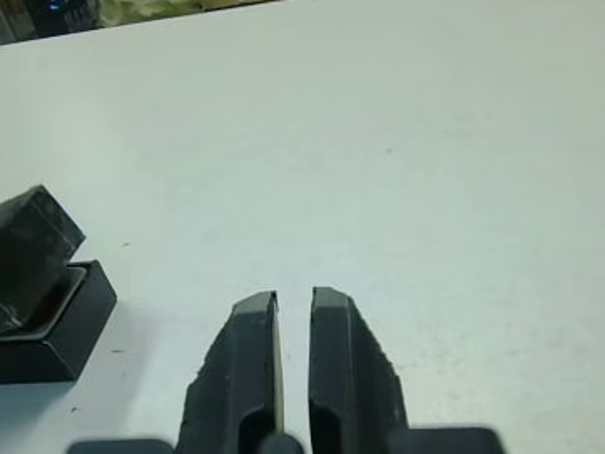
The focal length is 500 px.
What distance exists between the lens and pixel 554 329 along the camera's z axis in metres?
0.170

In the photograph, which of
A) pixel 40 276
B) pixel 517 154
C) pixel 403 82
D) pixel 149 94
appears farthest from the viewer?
pixel 149 94

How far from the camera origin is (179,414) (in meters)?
0.161

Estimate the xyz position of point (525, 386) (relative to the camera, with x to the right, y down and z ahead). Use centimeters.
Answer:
(7.1, 5.0, 15.2)

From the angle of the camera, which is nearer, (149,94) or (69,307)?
(69,307)

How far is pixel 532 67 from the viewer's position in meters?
0.367

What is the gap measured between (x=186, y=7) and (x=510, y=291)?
110.51 inches

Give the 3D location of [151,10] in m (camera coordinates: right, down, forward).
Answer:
(-0.723, -1.012, 2.592)

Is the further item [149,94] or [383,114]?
[149,94]

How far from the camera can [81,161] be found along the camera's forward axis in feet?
1.171

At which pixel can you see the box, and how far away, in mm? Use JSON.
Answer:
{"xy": [50, 337], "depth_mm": 173}

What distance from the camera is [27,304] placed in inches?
6.54

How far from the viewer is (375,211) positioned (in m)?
0.248

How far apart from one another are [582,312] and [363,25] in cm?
40.4

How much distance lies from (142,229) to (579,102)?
262 millimetres

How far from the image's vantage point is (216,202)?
10.98 inches

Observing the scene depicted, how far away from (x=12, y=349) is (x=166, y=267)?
0.078 m

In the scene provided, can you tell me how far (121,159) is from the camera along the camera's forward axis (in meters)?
0.349
